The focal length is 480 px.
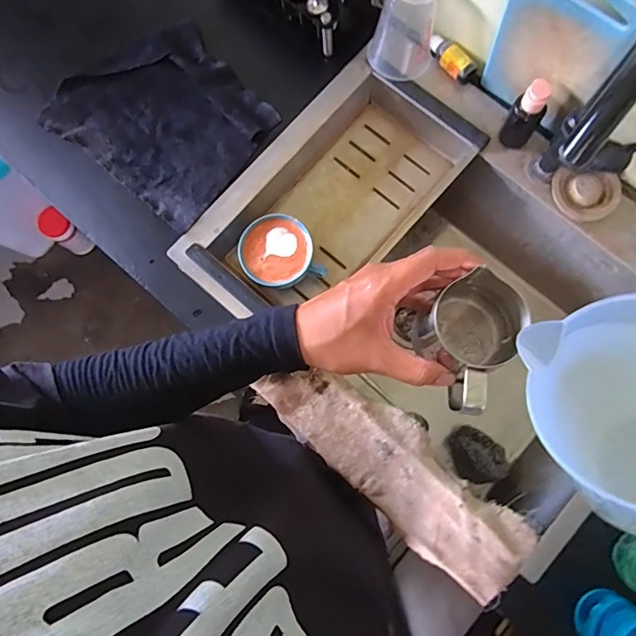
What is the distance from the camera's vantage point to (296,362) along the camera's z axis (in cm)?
38.4

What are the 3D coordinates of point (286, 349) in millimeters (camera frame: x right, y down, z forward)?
(-24, 25, 375)

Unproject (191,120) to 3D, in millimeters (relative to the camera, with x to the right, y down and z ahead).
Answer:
(-174, -272, 664)

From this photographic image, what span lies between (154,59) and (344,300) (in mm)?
536

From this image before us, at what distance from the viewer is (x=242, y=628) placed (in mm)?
253

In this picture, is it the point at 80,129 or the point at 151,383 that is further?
the point at 80,129

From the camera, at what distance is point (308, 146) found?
0.66 m

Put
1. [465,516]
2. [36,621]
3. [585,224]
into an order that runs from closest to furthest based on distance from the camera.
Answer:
[36,621] → [465,516] → [585,224]

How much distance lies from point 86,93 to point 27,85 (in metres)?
0.09

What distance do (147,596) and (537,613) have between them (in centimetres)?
65.4

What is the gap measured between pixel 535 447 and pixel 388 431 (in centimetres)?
30.5

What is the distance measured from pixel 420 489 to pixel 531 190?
1.344 ft

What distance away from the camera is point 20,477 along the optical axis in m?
0.24

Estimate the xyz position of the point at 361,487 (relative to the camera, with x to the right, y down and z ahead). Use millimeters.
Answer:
(53, 204, 569)

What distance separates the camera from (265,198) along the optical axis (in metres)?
0.65

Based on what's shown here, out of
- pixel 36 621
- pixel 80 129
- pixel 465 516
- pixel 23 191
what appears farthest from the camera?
pixel 23 191

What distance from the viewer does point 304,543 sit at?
350 millimetres

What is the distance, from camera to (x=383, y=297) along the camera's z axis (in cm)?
35.4

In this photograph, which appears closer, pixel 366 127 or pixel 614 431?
pixel 614 431

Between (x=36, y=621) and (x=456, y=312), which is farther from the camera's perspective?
(x=456, y=312)

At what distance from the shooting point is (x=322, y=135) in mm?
672

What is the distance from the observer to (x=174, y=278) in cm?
64.2

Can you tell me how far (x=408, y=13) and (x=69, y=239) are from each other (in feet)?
4.32
